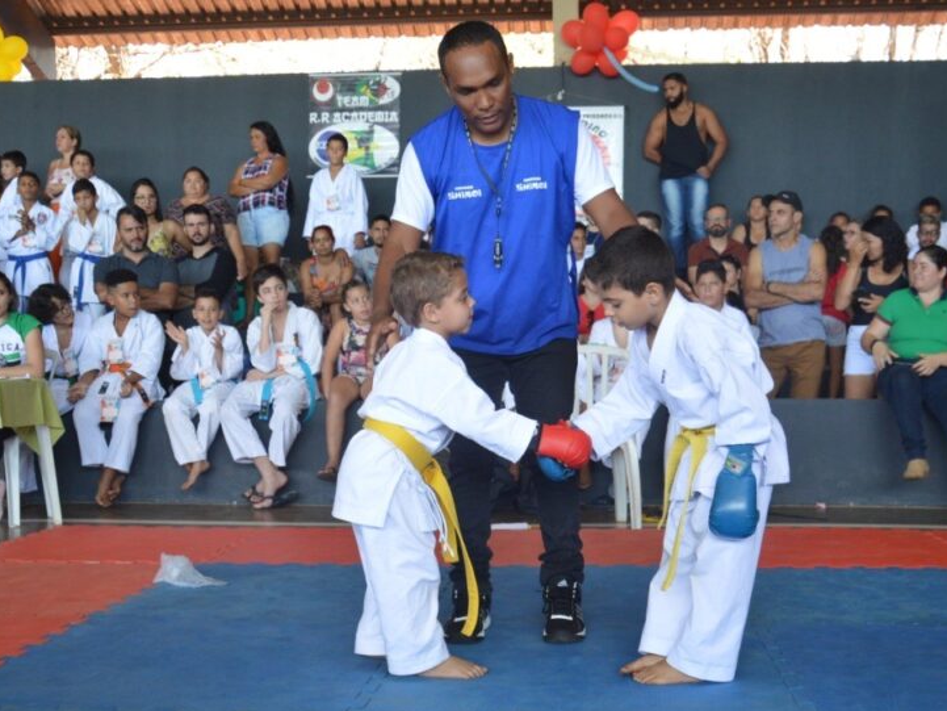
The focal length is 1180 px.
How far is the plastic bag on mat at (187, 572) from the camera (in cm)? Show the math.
Opposite edges: (156, 571), (224, 583)
Actual span ≈ 23.7 cm
Apparent span = √((224 − 156)² + (583 − 571)²) = 69 px
Depth = focal length × actual span / apparent span = 1180 × 23.7 / 69 = 405.3 cm
